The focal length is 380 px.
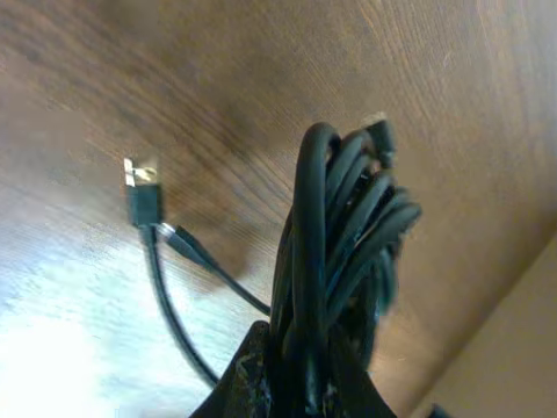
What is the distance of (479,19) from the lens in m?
0.34

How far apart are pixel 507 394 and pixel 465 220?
1.634ft

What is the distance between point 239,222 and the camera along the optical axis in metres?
0.31

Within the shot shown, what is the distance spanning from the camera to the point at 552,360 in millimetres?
741

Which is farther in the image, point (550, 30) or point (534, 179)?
point (534, 179)

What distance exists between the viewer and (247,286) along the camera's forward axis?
1.136ft

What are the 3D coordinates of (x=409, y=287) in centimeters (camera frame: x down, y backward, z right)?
(11.2, -52.7, 18.7)

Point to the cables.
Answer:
(340,221)

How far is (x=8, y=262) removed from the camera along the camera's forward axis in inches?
9.02

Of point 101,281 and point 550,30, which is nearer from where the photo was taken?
point 101,281

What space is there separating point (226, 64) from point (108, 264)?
0.506 ft

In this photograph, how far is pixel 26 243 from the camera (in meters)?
0.23

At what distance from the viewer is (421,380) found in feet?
2.53

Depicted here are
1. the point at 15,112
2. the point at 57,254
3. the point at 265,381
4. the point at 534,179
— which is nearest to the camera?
the point at 265,381

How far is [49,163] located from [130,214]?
5.6 centimetres

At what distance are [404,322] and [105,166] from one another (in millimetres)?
501

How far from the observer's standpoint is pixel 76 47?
19.6 centimetres

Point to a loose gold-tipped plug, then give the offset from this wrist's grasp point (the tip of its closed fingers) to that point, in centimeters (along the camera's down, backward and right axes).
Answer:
[140, 179], offset (-5.3, -15.2, -9.3)

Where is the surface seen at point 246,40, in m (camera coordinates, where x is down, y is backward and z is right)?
(-0.107, -0.240, -0.020)
